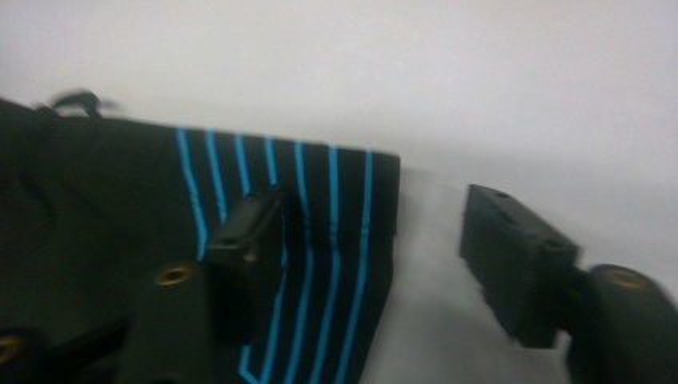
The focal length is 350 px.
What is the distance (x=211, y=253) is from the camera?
69mm

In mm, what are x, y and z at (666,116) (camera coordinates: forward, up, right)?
(114, 25, 108)

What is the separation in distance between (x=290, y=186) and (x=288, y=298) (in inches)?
1.30

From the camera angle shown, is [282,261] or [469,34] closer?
[282,261]

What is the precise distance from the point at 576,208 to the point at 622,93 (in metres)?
0.051

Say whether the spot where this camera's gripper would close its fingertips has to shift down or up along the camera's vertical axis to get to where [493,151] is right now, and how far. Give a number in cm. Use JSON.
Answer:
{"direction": "up", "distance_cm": 2.1}

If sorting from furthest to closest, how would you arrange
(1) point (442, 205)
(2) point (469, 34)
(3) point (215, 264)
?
(2) point (469, 34) → (1) point (442, 205) → (3) point (215, 264)

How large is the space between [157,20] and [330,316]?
0.205 metres

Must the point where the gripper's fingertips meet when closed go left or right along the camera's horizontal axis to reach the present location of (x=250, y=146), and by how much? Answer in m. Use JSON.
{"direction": "left", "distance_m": 0.037}

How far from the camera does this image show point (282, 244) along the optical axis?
0.311 feet

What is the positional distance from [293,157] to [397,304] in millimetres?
51

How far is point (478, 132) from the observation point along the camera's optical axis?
0.414ft

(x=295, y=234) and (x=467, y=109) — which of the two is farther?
(x=467, y=109)

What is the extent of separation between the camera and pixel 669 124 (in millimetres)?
113

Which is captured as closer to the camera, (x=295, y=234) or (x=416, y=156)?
(x=295, y=234)

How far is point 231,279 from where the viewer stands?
0.228 ft

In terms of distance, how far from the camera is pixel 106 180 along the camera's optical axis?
0.145 m

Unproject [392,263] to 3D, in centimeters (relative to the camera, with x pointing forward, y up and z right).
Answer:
(9.6, -2.0, 1.5)

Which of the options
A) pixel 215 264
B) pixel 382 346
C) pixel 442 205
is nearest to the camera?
pixel 215 264

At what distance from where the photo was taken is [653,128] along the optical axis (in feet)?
0.371

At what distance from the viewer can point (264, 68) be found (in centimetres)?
16.6

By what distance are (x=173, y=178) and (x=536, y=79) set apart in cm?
14.2

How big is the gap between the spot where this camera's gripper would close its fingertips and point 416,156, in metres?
0.031

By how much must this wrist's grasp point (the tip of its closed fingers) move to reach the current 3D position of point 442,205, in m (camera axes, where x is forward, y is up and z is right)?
(0.004, 0.002, 0.026)

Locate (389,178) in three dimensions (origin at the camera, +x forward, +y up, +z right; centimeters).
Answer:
(9.5, 0.4, 1.4)

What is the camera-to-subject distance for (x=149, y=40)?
0.197 m

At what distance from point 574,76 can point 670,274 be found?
0.075 metres
